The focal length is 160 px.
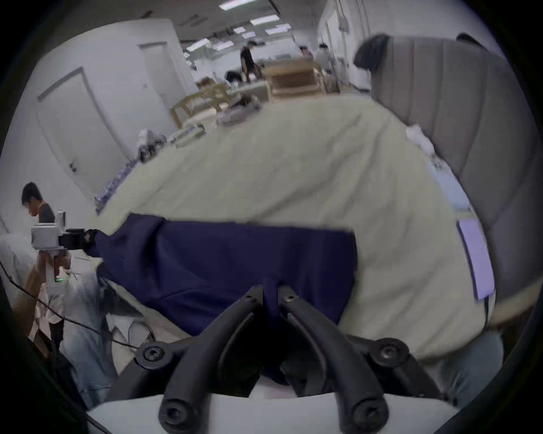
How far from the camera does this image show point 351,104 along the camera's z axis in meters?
0.576

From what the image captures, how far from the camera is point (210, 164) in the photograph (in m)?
0.450

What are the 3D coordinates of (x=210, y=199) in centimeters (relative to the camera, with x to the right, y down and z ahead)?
(-13.7, -4.0, 34.5)

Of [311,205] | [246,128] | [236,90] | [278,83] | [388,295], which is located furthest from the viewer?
[236,90]

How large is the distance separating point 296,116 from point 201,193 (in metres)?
0.468

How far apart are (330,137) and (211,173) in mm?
346

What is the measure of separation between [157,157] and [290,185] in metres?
0.847

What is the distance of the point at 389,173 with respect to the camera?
270mm

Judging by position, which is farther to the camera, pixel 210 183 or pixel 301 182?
pixel 210 183

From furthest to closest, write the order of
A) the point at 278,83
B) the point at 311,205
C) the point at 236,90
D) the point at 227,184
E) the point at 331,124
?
the point at 236,90
the point at 278,83
the point at 331,124
the point at 227,184
the point at 311,205

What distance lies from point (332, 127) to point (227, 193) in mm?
381

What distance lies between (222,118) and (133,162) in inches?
31.33

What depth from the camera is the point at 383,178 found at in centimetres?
26.6

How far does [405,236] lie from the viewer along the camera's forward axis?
192 mm

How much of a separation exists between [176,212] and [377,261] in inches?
16.55

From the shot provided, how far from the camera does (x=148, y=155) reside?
2.677 feet

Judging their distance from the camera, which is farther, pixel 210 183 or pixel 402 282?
pixel 210 183

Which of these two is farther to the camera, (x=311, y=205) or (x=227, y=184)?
(x=227, y=184)

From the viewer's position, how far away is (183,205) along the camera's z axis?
359 mm

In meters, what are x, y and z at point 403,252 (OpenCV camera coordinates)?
(0.192, 0.051, 0.180)

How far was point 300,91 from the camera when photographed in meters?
1.165

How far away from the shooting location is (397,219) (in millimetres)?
211

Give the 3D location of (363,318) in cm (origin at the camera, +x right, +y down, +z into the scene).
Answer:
(11.3, 12.3, 15.1)
